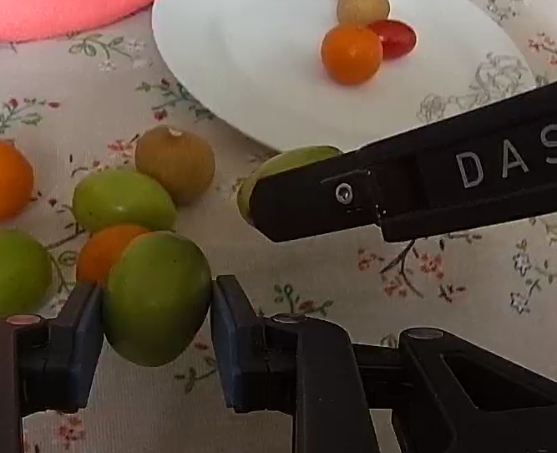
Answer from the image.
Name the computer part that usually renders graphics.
The graphics card, or GPU.
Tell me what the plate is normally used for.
It is normally used for holding or serving food.
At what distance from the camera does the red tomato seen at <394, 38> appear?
The distance between the lens and the red tomato seen at <394, 38> is 31.5 centimetres.
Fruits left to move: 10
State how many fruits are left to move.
There are 10 fruits left to move.
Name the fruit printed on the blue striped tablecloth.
The cloth is pale with a floral print, not blue striped.
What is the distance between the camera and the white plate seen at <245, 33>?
The white plate seen at <245, 33> sits 31.6 centimetres from the camera.
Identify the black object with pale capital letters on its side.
It looks like part of a robot arm or gripper.
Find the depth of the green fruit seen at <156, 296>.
In camera coordinates, the green fruit seen at <156, 296> has a depth of 13.8 centimetres.
